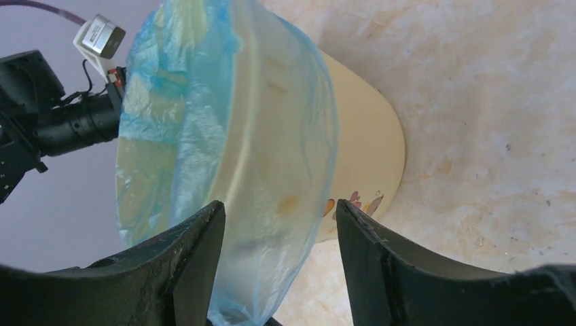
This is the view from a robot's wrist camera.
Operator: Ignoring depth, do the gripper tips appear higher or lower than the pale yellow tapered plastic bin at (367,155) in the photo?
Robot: Lower.
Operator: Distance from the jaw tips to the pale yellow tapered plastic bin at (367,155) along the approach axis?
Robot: About 0.097 m.
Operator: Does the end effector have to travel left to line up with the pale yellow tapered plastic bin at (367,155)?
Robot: No.
